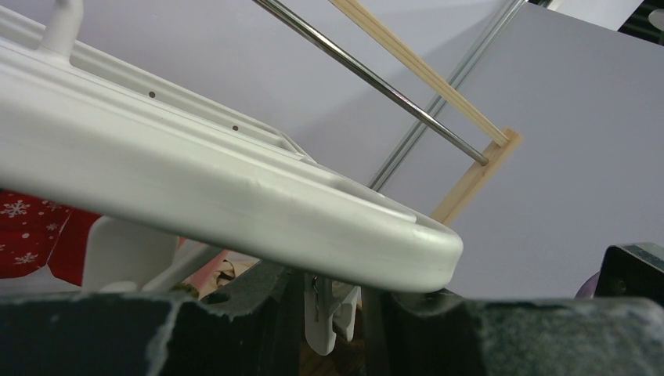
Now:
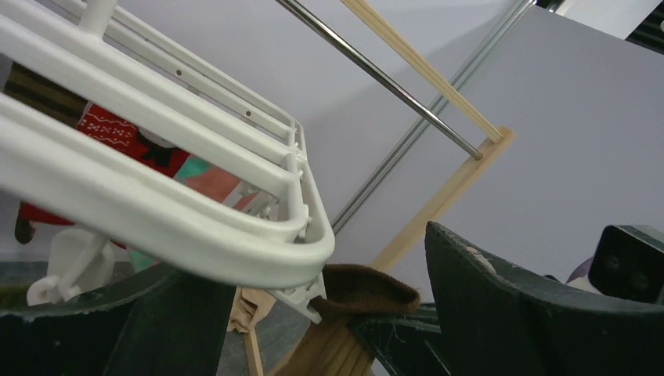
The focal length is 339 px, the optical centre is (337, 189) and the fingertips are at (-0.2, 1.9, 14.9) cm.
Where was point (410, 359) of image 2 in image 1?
out of view
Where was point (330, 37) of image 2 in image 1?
[323, 44]
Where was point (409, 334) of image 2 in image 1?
out of view
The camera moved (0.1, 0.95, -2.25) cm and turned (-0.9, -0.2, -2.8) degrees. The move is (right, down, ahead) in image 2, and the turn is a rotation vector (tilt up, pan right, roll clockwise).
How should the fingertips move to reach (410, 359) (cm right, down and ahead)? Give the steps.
In image 1: out of view, so can't triangulate
Depth ≈ 16.8 cm
Right of the camera = (x − centre x) × depth / focal length = (410 − 337) × 16.8 / 339 = 3.6 cm
Down from the camera = (y − centre y) × depth / focal length = (359 − 189) × 16.8 / 339 = 8.4 cm
Offset = (right, down, depth) − fingertips = (3.6, 8.4, 16.8) − (-0.2, 1.9, 14.9) = (3.8, 6.5, 1.9) cm
If I closed now, would that point be between the fingertips? no
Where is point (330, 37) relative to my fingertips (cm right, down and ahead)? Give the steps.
In image 1: (323, 44)
Lens distortion: small
Without the rotation = (323, 44) rotated by (0.9, 0.2, 2.8) degrees = (331, 37)
Shift in x = 331 − 330 = 1 px, too small to triangulate
Depth ≈ 28.5 cm
Right of the camera = (x − centre x) × depth / focal length = (330 − 337) × 28.5 / 339 = -0.6 cm
Down from the camera = (y − centre y) × depth / focal length = (37 − 189) × 28.5 / 339 = -12.8 cm
Offset = (right, down, depth) − fingertips = (-0.6, -12.8, 28.5) − (-0.2, 1.9, 14.9) = (-0.4, -14.7, 13.6) cm
If I closed now, would that point be between the fingertips? no
